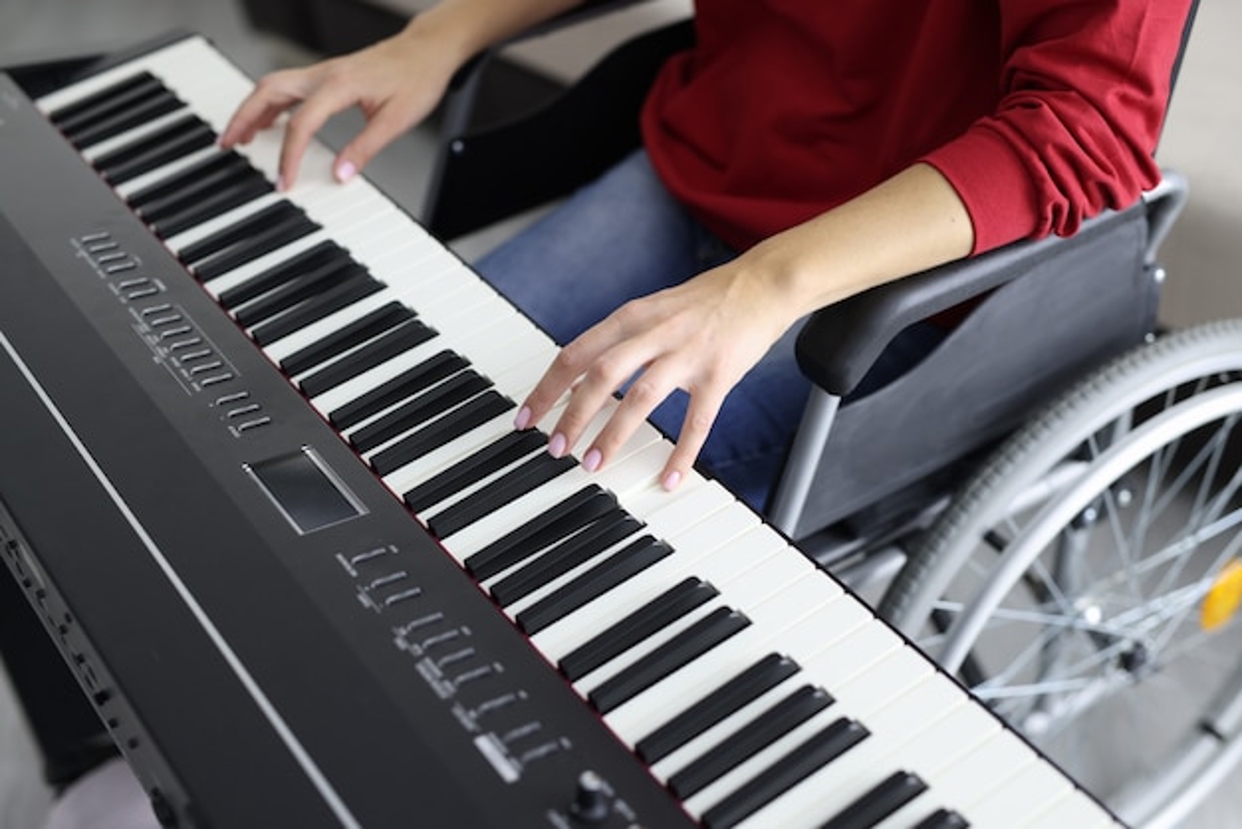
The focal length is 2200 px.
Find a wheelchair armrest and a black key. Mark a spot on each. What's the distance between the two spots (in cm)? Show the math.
Wheelchair armrest: at (945, 290), depth ≈ 125.1 cm
Black key: at (750, 740), depth ≈ 108.1 cm
Difference across the image ≈ 26.0 cm
Depth difference = 125.1 - 108.1 = 17.0 cm
Distance = √(difference across the image² + depth difference²) = √(26.0² + 17.0²) = 31.1 cm
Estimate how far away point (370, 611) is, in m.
1.14
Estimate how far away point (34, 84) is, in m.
1.59
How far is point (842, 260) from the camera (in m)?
1.25
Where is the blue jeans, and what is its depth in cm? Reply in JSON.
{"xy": [631, 266], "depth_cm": 157.1}
